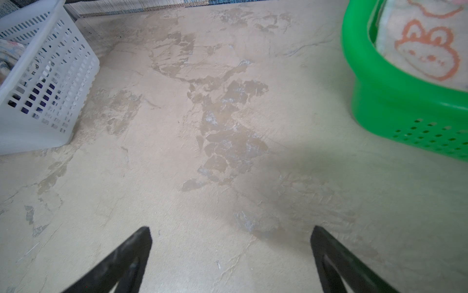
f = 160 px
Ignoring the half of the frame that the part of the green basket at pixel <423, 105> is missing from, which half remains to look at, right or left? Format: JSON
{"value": "right"}
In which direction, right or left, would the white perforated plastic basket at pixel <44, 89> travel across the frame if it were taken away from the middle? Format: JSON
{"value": "left"}
